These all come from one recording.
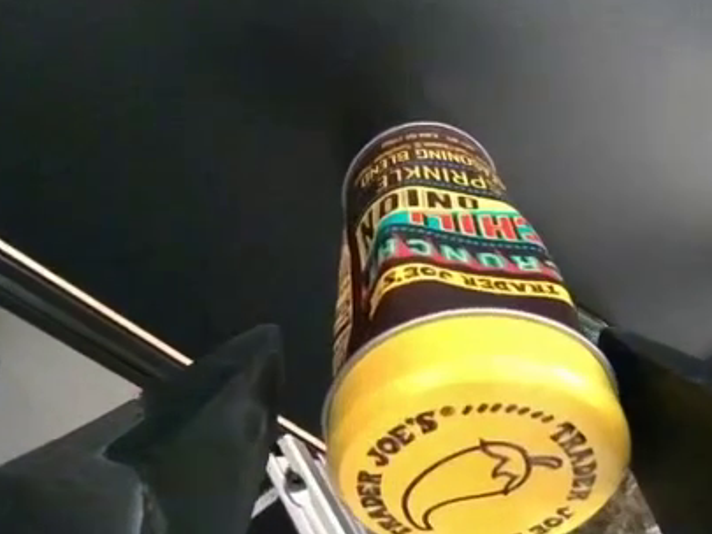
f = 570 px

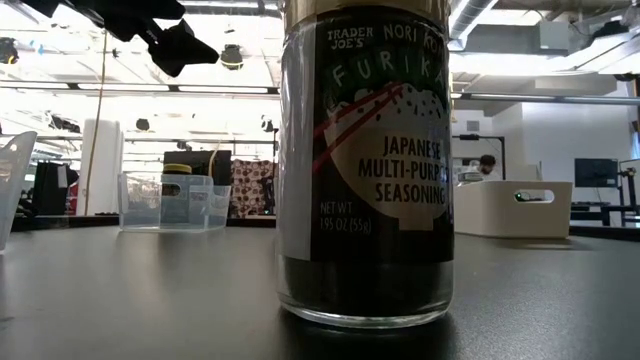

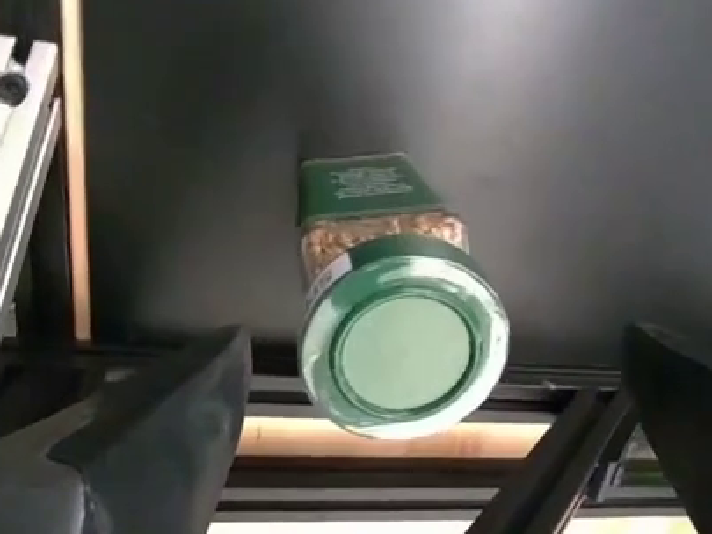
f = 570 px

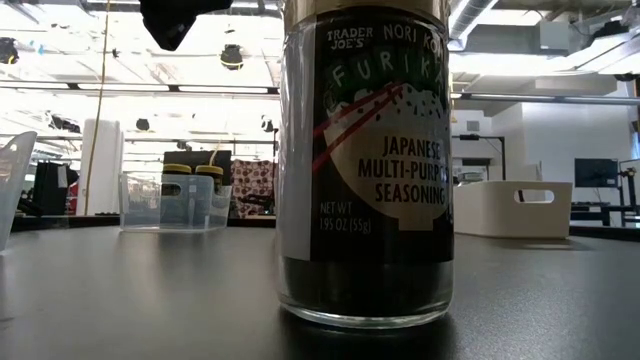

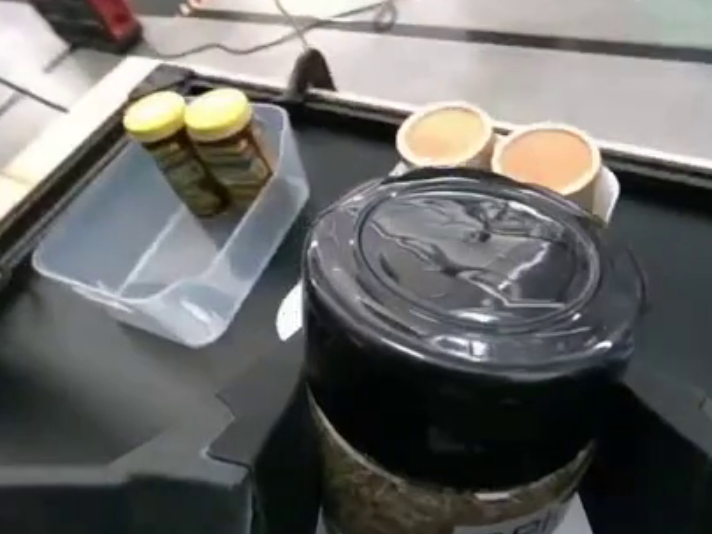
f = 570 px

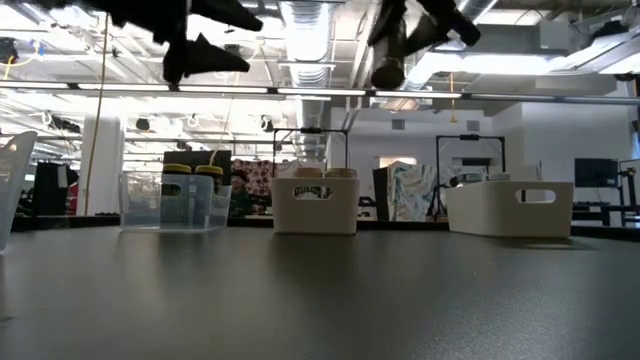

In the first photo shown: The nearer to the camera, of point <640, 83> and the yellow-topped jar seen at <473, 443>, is the yellow-topped jar seen at <473, 443>.
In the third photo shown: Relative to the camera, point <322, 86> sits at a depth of 201 mm.
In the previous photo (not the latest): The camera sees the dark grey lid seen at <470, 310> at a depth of 73 mm.
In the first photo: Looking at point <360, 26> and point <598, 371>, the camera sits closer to point <598, 371>.
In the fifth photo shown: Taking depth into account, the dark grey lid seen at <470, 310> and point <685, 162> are 417 mm apart.
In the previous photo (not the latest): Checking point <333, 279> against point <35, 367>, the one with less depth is point <333, 279>.
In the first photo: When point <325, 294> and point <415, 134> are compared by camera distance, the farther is point <325, 294>.
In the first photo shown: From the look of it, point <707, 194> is 183 mm from the camera.
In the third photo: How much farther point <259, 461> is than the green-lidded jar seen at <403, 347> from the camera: 132 mm.
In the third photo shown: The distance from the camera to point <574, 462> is 186 mm.
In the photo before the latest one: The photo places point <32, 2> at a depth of 2751 mm.
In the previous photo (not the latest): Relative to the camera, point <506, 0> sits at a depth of 2237 mm.
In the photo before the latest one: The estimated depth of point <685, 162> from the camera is 409 mm.
